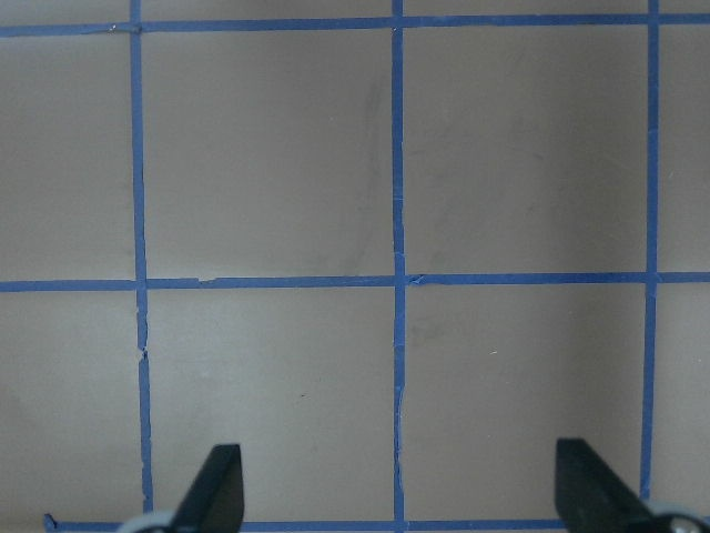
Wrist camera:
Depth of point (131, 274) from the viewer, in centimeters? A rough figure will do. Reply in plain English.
The camera is separated from point (131, 274) by 49 cm.

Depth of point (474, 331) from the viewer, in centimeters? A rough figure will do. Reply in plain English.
The camera is separated from point (474, 331) by 49 cm.

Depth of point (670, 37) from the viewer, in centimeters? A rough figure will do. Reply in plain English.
The camera is separated from point (670, 37) by 47 cm.

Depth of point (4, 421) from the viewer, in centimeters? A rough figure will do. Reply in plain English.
The camera is separated from point (4, 421) by 49 cm.

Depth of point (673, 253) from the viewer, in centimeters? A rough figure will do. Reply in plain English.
The camera is separated from point (673, 253) by 48 cm.

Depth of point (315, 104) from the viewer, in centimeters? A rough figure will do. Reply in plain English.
The camera is separated from point (315, 104) by 48 cm.

